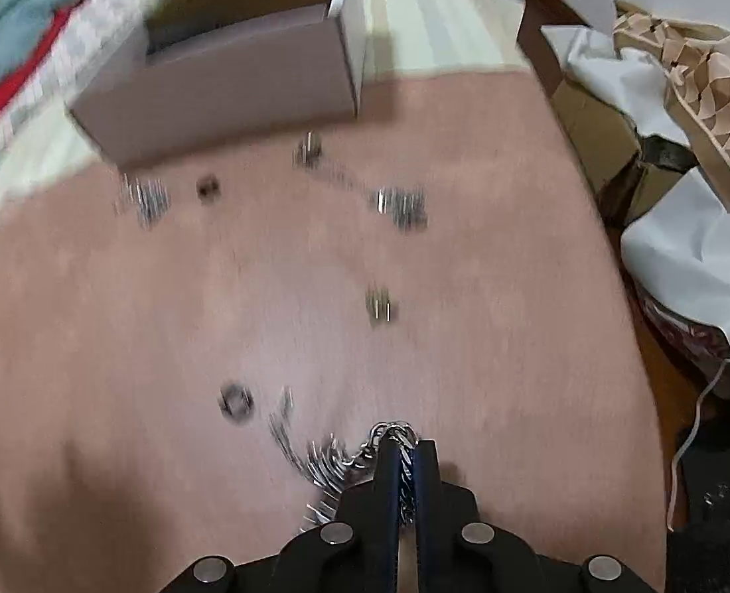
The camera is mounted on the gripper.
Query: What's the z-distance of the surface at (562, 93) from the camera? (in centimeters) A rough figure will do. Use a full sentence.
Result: The distance from the camera to the surface at (562, 93) is 68 centimeters.
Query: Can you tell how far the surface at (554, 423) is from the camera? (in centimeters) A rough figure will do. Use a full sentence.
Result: The surface at (554, 423) appears at a camera distance of 14 centimeters.
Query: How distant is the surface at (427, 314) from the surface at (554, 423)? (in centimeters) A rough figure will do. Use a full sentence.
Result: From the surface at (554, 423) to the surface at (427, 314) it is 7 centimeters.
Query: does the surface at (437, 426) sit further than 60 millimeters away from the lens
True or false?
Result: true
